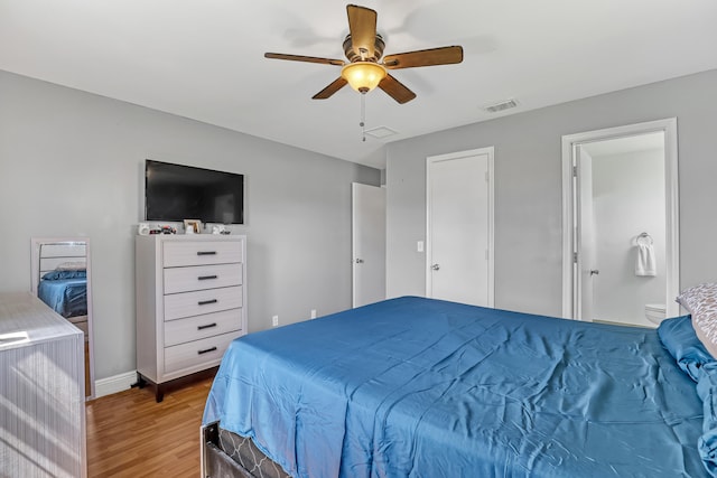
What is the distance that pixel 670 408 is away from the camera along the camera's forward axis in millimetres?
930

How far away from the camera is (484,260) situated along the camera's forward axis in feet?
10.8

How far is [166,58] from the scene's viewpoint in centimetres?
215

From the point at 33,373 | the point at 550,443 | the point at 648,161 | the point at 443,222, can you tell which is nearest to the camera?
the point at 550,443

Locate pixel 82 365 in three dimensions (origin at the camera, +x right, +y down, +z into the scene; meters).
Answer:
(-1.08, 0.50, 1.35)

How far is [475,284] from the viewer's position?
11.0ft

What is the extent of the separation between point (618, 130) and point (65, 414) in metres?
3.71

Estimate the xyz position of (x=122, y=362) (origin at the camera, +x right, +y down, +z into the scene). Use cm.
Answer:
(-192, 100, 280)

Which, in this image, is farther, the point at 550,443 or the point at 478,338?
the point at 478,338

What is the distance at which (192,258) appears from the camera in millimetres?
2766

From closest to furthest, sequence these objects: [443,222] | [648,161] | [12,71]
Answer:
[12,71]
[443,222]
[648,161]

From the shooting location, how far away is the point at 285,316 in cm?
409

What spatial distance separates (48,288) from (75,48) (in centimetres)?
163

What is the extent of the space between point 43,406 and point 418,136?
3.54 m

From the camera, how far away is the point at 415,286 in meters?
3.78

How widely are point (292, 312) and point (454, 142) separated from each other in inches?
105

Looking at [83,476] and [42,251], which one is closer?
[83,476]

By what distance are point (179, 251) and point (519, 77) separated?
2824 millimetres

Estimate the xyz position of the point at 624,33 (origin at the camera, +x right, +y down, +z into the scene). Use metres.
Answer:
(1.47, -1.14, 1.90)

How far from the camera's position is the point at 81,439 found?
1.38m

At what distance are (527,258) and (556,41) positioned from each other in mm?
1723

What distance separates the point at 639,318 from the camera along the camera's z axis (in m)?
4.38

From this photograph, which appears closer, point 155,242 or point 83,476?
point 83,476
